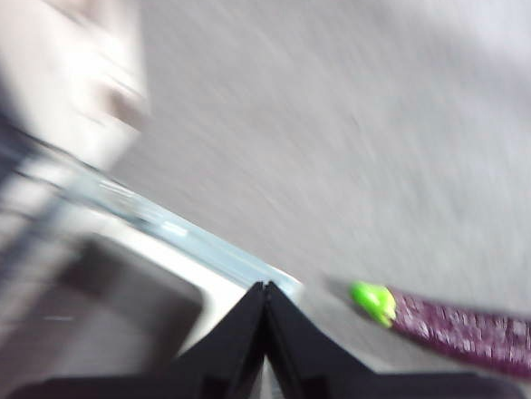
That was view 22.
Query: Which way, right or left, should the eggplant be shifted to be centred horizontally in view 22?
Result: Left.
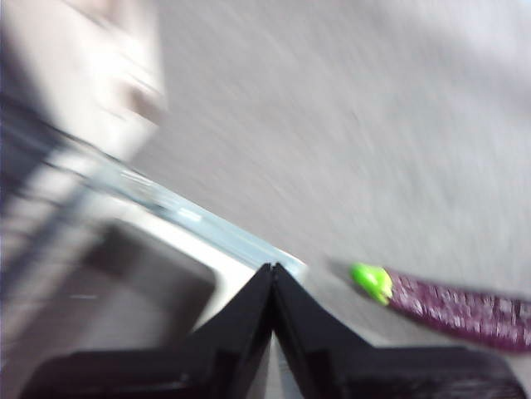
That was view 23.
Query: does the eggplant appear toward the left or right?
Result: Right.
